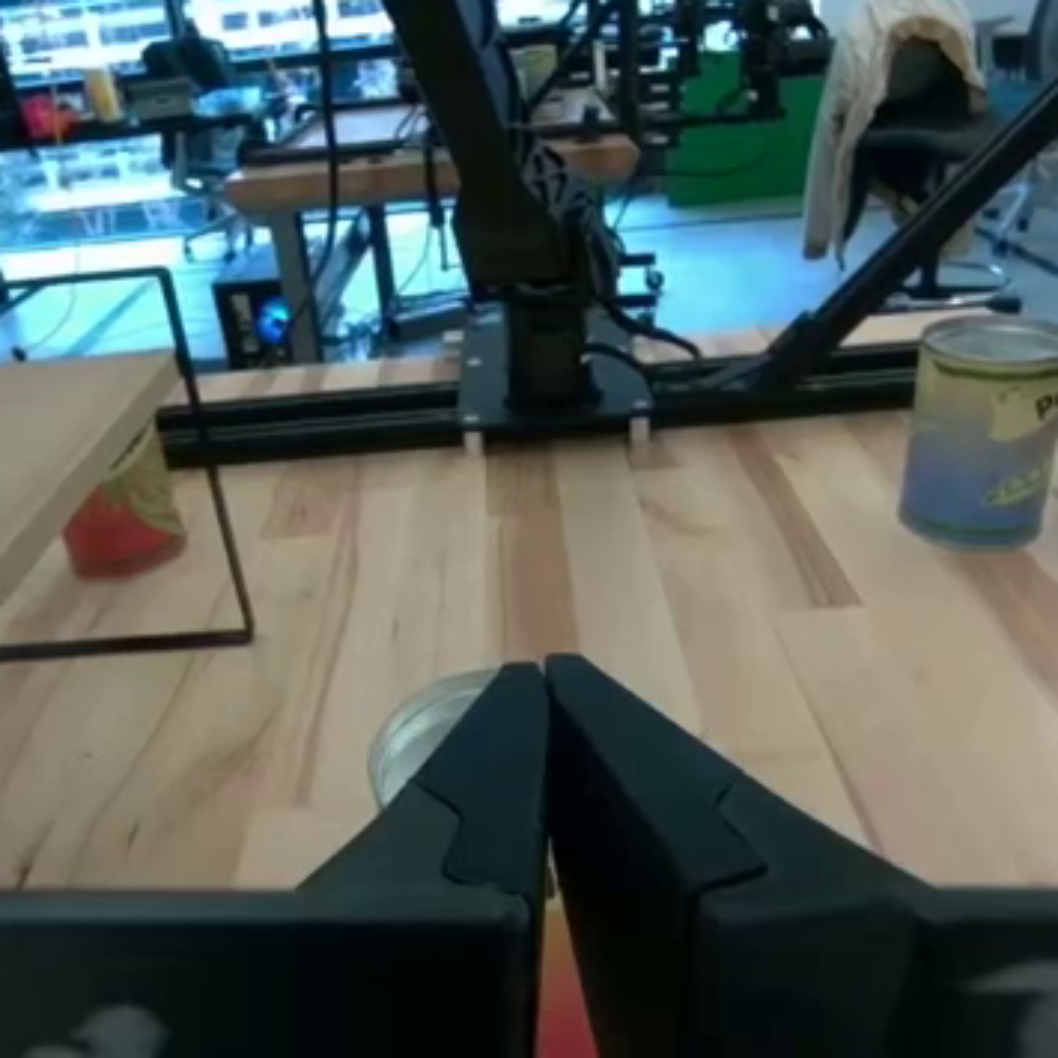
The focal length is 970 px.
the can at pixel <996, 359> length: 11.1 cm
